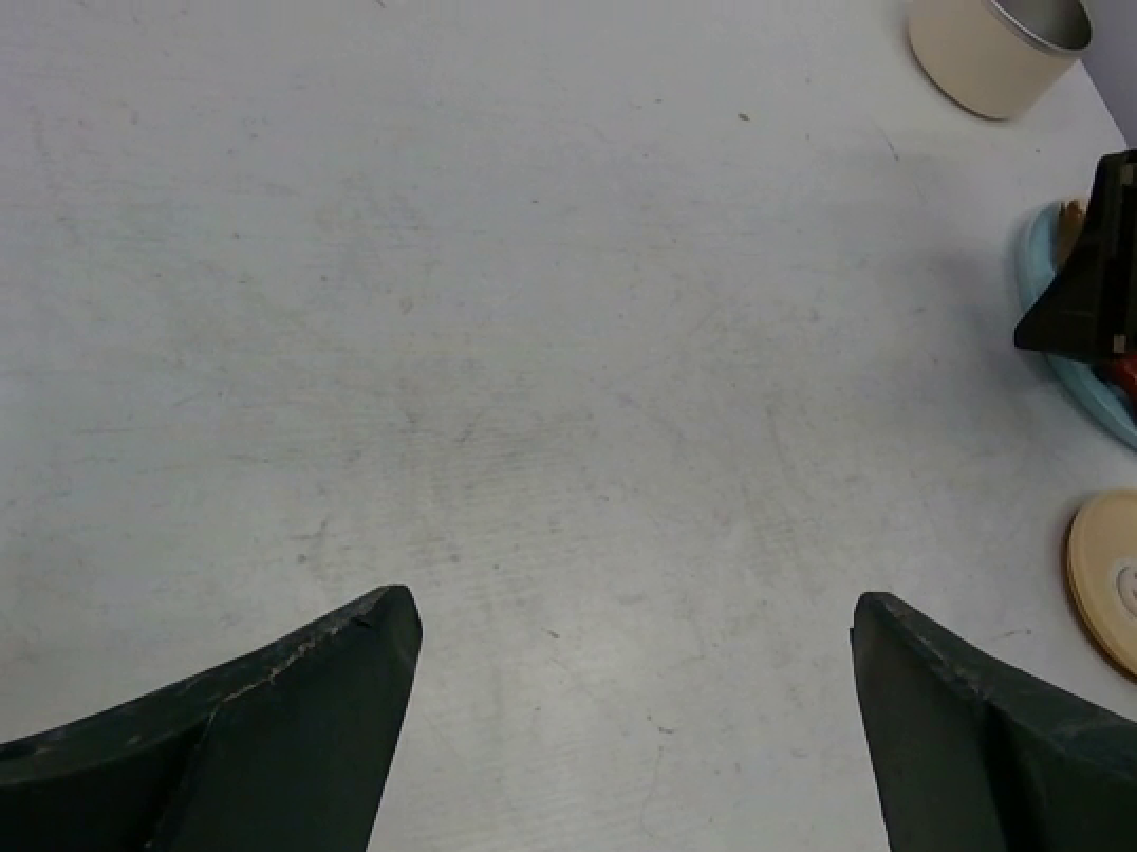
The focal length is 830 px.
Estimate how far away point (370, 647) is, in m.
0.128
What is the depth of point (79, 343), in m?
0.289
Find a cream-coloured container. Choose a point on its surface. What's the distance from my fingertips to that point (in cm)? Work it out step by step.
Where the fingertips would meet: at (630, 608), depth ≈ 14.9 cm
Cream-coloured container: at (994, 53), depth ≈ 54.7 cm
Ahead = object depth - fingertip depth = 54.7 - 14.9 = 39.8 cm
Right of the fingertips ≈ 22.8 cm
Down from the fingertips ≈ -32.4 cm
Total distance = √(ahead² + right² + down²) = √(39.8² + 22.8² + (-32.4)²) = 56.2 cm
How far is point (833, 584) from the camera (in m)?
0.382
